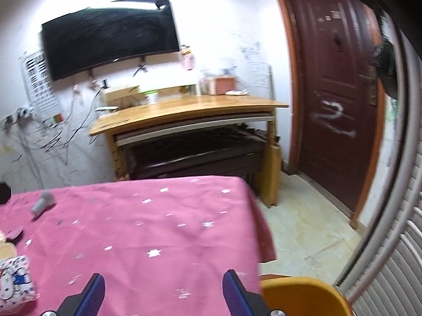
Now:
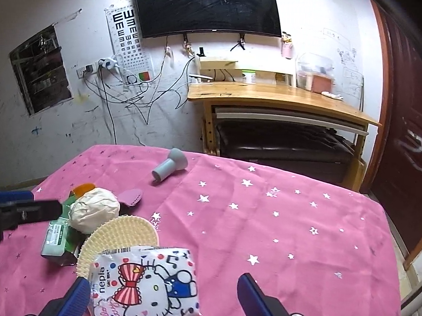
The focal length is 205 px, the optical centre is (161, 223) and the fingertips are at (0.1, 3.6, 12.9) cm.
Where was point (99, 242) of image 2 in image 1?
out of view
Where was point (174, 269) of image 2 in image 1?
[15, 268]
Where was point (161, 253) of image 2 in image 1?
[11, 260]
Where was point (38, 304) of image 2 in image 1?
out of view
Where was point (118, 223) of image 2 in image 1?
out of view
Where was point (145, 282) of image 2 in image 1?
[2, 278]
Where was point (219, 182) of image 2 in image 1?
[72, 206]
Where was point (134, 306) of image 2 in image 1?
out of view
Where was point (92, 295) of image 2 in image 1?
out of view
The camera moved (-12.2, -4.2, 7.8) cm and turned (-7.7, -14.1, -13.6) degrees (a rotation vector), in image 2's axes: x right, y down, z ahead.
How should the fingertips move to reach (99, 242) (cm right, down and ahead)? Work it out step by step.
Match in image 1: out of view, so can't triangulate
Depth ≈ 16.8 cm
Right of the camera ≈ -5.3 cm
Down from the camera ≈ 1.6 cm
From the fingertips = (right, down, depth) - fingertips = (-5.3, 1.6, 16.8) - (0.1, 3.6, 12.9) = (-5.4, -2.0, 3.9) cm
Between the fingers? no
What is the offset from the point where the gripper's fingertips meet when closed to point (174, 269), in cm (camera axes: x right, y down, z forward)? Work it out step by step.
Match in image 1: (15, 268)
Lens distortion: too large to triangulate
Depth ≈ 13.6 cm
Right of the camera = (x - centre x) × depth / focal length = (174 - 161) × 13.6 / 205 = 0.9 cm
Down from the camera = (y - centre y) × depth / focal length = (269 - 223) × 13.6 / 205 = 3.1 cm
From the fingertips = (right, down, depth) - fingertips = (0.9, 3.1, 13.6) - (0.1, 3.6, 12.9) = (0.8, -0.5, 0.7) cm
Between the fingers? maybe
